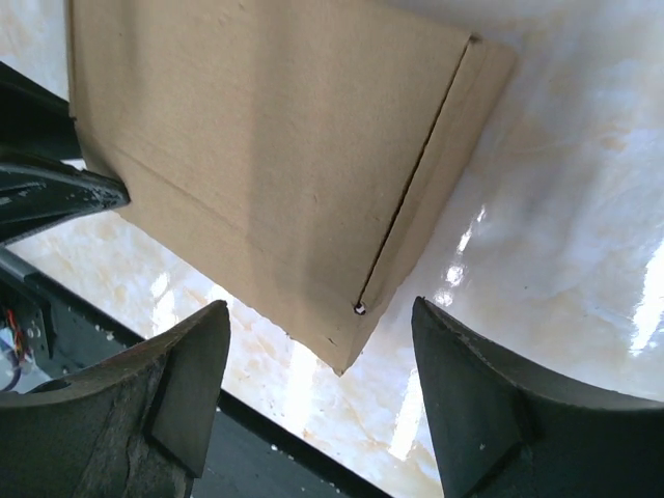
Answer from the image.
which way to nudge the arm for the box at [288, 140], left or right -> Left
The box: how far in front of the fingers, along the direction the hand points? Measure in mm. -> 38 mm
